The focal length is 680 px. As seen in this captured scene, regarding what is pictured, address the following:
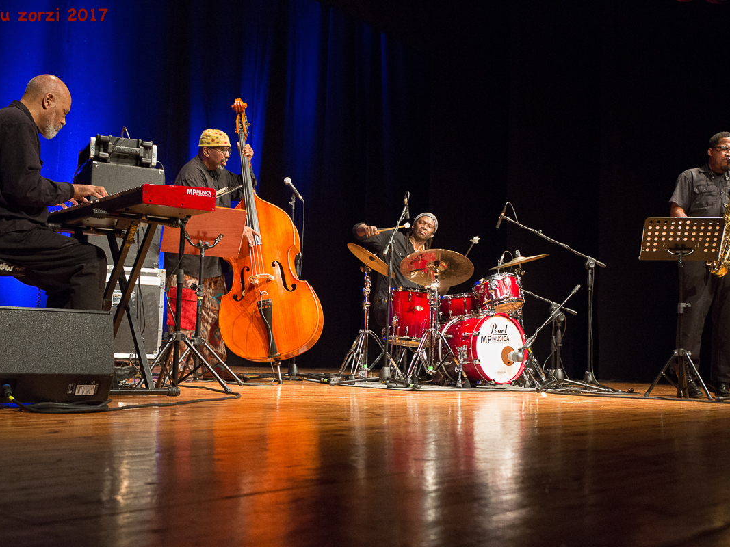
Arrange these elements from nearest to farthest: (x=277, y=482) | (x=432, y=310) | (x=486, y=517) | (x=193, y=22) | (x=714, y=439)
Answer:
(x=486, y=517) < (x=277, y=482) < (x=714, y=439) < (x=432, y=310) < (x=193, y=22)

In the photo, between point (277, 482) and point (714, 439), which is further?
point (714, 439)

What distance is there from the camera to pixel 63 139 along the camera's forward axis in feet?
16.8

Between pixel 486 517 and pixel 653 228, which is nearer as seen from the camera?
pixel 486 517

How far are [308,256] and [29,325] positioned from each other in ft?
12.7

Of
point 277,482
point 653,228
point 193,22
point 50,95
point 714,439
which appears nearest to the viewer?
point 277,482

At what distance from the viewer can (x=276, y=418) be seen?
2224mm

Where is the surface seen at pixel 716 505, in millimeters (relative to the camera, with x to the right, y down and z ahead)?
(568, 375, 1092)

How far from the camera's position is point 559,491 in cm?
116

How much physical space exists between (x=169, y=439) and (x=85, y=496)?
0.64m

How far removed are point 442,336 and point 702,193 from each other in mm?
1914

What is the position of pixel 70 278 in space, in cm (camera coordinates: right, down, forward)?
(-119, 2, 272)

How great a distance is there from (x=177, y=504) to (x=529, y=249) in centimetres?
566

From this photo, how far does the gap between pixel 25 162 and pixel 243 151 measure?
1.90 metres

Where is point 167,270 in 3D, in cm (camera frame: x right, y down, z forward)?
(-133, -2, 454)

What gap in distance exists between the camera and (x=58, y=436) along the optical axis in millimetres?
1674

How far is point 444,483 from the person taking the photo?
1190 millimetres

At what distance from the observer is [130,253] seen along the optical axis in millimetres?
4060

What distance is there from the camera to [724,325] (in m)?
4.24

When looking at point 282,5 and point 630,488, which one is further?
point 282,5

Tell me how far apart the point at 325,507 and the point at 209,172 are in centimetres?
398

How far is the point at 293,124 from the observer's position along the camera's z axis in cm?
608

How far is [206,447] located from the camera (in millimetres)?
1545
